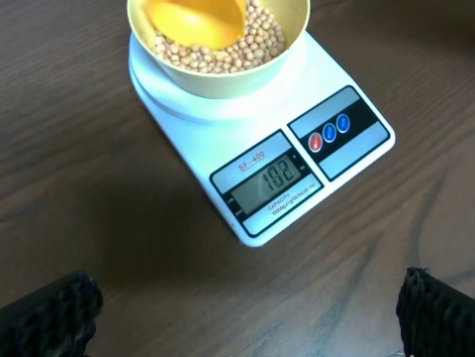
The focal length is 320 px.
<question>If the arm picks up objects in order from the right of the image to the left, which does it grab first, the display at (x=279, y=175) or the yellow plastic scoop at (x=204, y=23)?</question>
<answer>the display</answer>
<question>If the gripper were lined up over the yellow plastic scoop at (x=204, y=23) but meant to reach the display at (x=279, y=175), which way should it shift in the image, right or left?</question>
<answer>right</answer>
